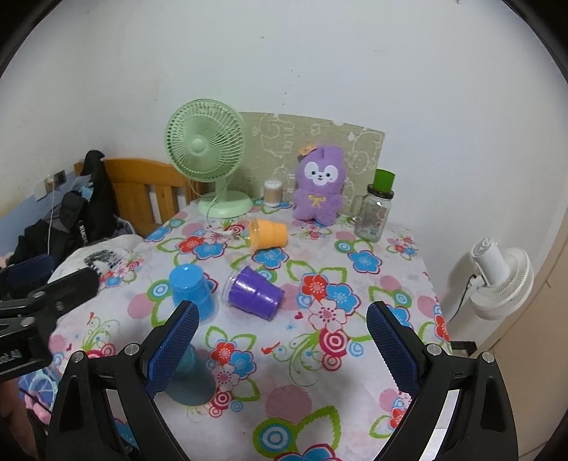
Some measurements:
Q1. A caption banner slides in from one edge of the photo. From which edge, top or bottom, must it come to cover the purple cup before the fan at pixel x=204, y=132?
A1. bottom

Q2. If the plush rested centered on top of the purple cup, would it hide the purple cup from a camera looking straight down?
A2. yes

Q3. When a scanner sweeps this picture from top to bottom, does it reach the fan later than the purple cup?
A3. no

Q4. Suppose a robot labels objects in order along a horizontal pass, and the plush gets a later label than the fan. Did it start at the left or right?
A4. left

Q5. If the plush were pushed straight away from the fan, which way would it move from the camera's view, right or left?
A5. right

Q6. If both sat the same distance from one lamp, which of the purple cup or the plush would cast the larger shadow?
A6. the plush

